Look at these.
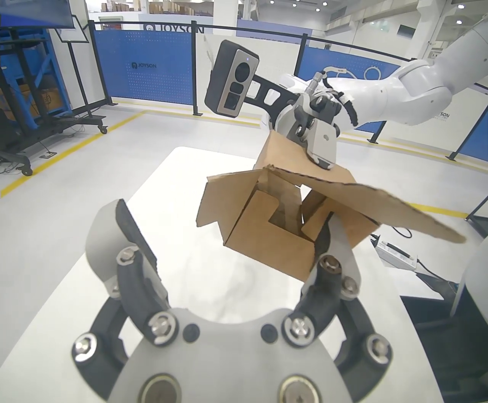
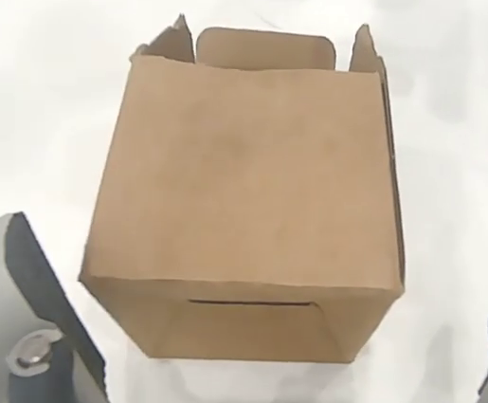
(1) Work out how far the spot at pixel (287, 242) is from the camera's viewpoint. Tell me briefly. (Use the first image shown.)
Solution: Around 13.4 centimetres.
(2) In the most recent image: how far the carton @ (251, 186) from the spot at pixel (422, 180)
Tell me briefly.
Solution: Around 13.3 centimetres.
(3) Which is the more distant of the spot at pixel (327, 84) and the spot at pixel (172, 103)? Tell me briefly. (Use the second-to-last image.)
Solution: The spot at pixel (172, 103) sits farther back.
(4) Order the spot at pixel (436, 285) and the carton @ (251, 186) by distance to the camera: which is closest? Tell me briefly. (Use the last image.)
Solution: Closer: the carton @ (251, 186)
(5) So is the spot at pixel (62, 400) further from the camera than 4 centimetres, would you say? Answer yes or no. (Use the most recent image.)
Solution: Yes.
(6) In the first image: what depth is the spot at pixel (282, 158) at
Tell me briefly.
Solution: About 12.0 centimetres.
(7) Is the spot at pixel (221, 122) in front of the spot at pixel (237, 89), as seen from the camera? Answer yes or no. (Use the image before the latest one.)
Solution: No.
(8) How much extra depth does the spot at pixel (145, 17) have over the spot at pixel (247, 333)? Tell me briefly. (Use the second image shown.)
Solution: Roughly 14.8 centimetres farther from the camera.
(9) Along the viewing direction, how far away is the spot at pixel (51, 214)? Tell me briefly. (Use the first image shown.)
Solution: 113.8 centimetres from the camera.
